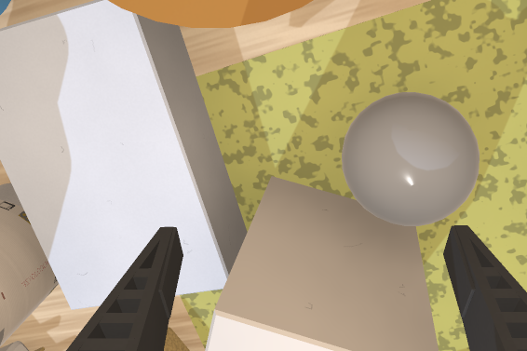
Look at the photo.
To grab the box located at column 105, row 144, do I steer left or right? -> Left
Is the target, the ball, left or right of where the fingers are? -> Right
Report the distance the box located at column 105, row 144 lies ahead of the fingertips along the gripper's heading. Report lengths in cm. Roughly is fine. -> Approx. 4 cm
